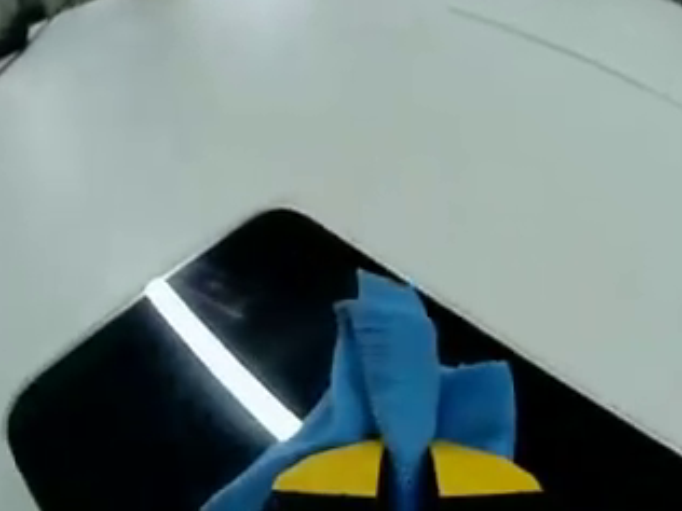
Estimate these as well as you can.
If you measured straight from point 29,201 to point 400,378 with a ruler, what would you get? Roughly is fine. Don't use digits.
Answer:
twenty-three centimetres
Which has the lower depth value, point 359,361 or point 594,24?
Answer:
point 359,361
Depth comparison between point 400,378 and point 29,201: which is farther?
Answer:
point 29,201
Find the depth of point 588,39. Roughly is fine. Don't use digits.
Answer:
thirty-nine centimetres
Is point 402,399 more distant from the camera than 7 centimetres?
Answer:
yes
